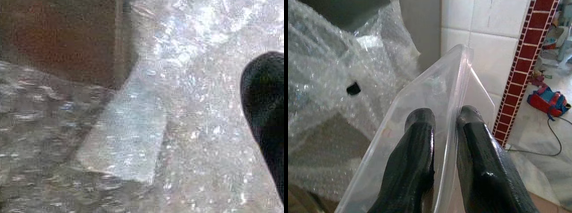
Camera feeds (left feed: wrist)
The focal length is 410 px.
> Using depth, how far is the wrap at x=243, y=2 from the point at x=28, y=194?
10.7 centimeters
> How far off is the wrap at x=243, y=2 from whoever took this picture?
13.3 centimeters
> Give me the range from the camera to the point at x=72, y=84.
13.3 centimeters
